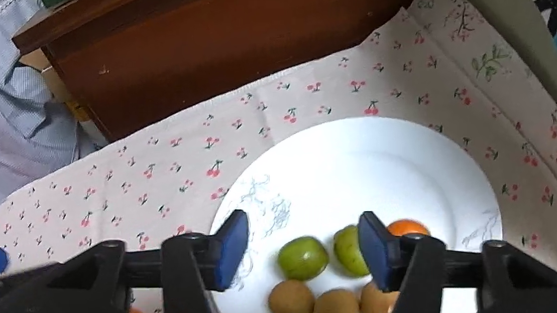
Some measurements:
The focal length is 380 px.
Up or down: where is the white plate at pixel (313, 184) in the image relative to the green fruit at pixel (302, 259)?
1. down
2. up
2
Is the green fruit at pixel (302, 259) skinnier than 2 cm?
1. Yes
2. No
2
